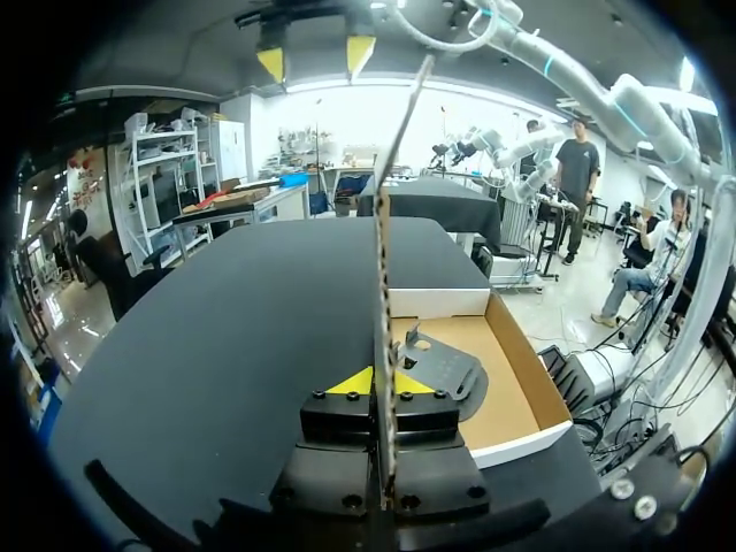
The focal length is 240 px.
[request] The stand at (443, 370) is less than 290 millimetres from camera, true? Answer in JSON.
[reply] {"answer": true}
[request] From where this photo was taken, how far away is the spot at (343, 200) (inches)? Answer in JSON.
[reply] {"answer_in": 153.0}
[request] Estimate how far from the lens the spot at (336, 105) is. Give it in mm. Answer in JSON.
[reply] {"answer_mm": 3542}
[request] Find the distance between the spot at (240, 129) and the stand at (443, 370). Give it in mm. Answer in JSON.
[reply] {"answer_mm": 4508}
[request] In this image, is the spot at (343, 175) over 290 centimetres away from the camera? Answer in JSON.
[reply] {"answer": true}
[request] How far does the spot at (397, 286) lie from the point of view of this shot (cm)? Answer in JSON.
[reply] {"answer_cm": 37.3}
